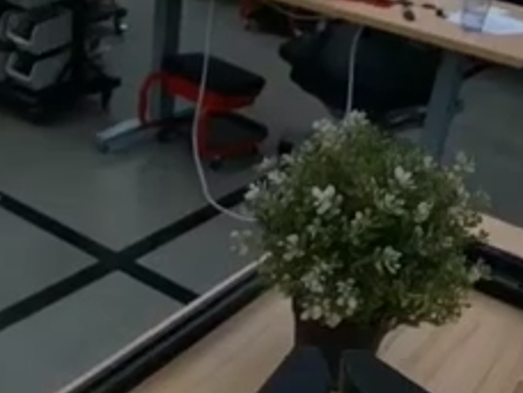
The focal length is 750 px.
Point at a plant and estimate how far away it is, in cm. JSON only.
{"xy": [368, 224], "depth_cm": 51.9}
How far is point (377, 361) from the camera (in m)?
0.101
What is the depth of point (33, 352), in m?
2.043
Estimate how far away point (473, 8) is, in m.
2.327
